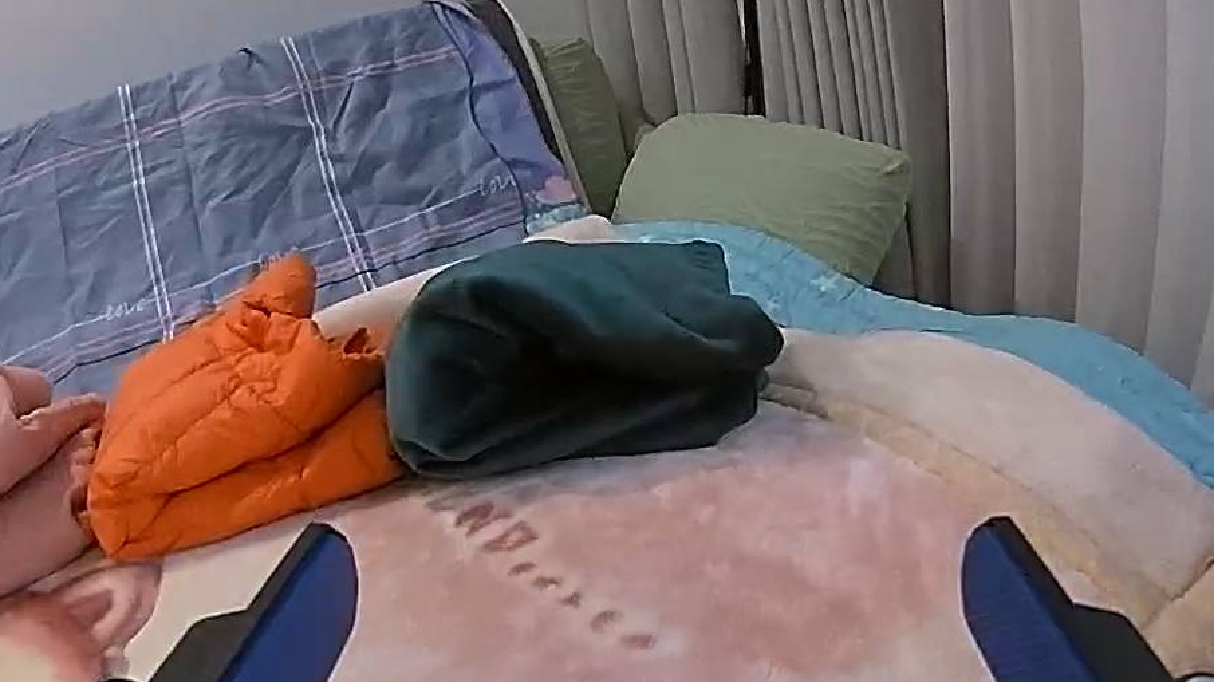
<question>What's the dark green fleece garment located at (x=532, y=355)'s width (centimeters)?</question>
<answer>Around 12.7 cm.</answer>
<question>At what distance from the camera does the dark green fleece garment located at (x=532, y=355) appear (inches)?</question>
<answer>Around 18.9 in.</answer>
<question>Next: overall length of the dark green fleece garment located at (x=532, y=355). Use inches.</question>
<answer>Around 9.4 in.</answer>
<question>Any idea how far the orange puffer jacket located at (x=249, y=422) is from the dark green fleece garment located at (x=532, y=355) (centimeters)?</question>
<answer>Around 19.1 cm.</answer>
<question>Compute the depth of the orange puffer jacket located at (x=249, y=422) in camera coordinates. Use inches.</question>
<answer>Around 18.6 in.</answer>
